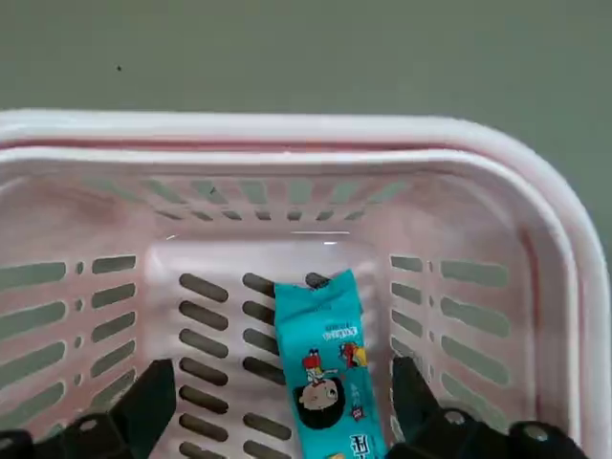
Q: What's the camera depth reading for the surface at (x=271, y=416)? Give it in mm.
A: 243 millimeters
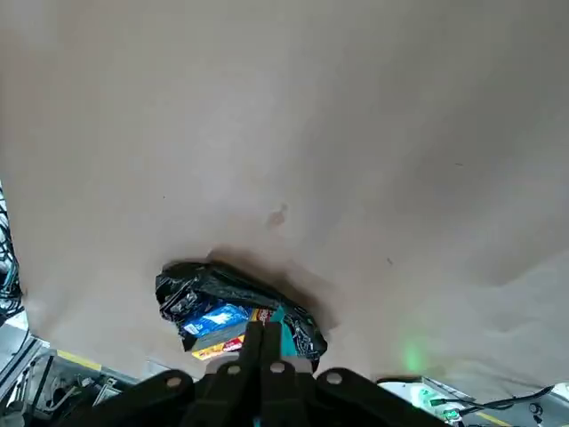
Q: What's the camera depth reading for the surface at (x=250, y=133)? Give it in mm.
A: 474 millimeters
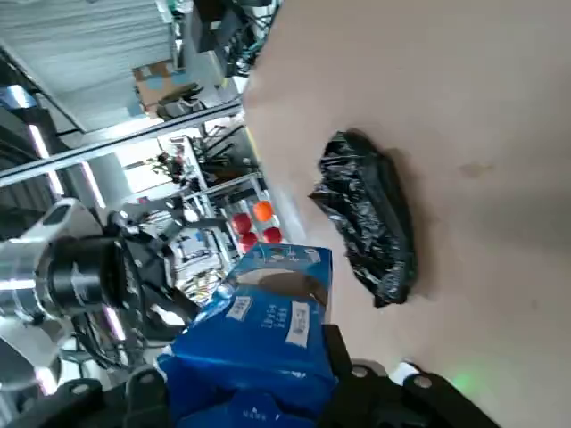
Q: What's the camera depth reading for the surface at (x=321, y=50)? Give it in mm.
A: 732 millimeters
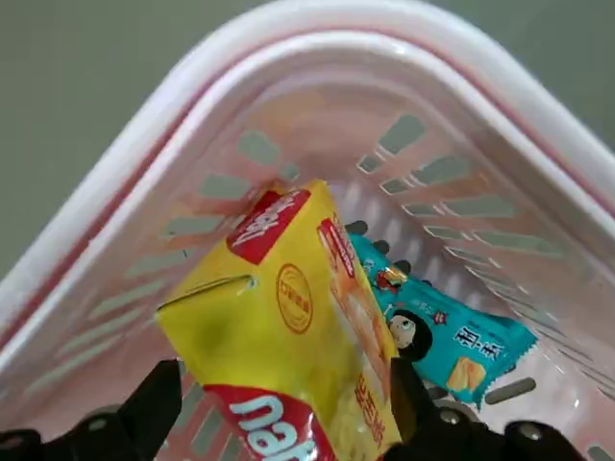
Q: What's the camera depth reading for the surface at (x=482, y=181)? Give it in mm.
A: 100 millimeters
